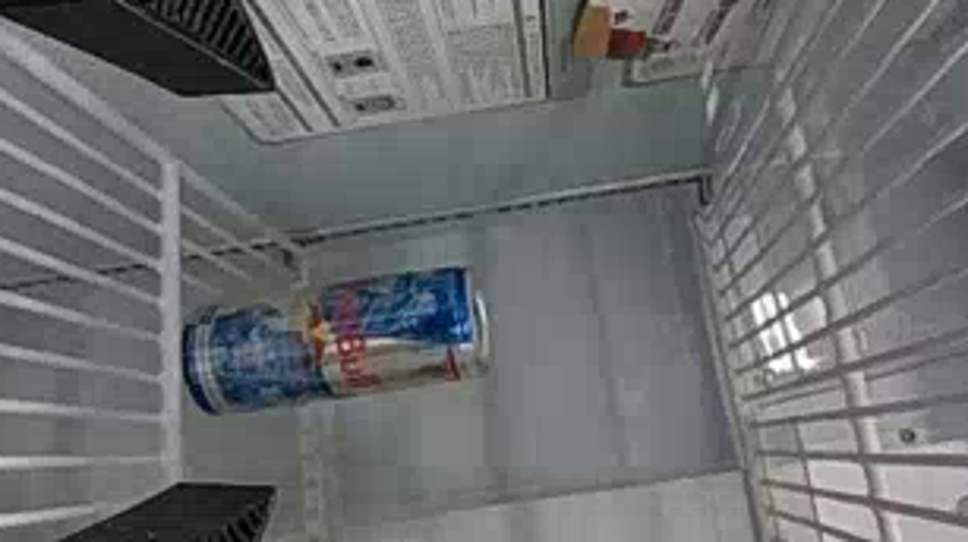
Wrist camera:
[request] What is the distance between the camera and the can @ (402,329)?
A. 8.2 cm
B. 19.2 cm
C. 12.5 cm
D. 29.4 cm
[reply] D
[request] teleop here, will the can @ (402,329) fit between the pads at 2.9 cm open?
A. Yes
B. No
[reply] B
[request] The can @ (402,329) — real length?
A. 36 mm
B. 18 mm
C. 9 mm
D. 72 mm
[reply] D
